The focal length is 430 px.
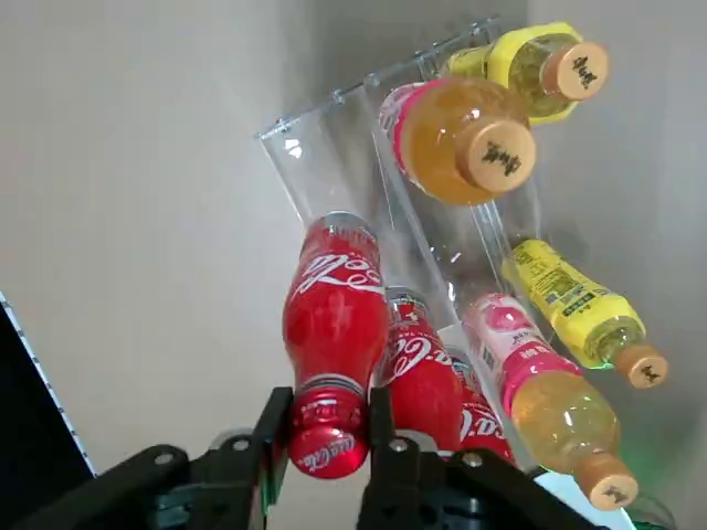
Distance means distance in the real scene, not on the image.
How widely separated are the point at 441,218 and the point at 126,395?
0.47 metres

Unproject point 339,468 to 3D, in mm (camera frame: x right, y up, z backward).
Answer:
(-5, -64, -137)

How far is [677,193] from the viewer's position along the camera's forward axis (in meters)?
0.49

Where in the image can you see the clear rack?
(320, 156)

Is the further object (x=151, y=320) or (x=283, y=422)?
(x=151, y=320)

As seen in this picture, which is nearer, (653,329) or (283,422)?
(283,422)

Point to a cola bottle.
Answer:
(335,320)

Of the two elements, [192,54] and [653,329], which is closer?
[192,54]

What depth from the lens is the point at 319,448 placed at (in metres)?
0.14

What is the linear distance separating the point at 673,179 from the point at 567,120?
0.15 m

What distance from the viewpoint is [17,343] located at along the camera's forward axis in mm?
532

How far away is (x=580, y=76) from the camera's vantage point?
9.17 inches

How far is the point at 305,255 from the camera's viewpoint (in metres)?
0.24

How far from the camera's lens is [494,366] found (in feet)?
1.20

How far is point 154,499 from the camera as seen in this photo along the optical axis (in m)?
0.10

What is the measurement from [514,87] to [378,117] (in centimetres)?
19.2

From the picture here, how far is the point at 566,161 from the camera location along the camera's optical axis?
472 mm

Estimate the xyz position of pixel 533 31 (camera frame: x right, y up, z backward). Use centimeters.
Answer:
(11.3, 15.3, -27.1)

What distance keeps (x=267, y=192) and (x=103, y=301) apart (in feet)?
0.81
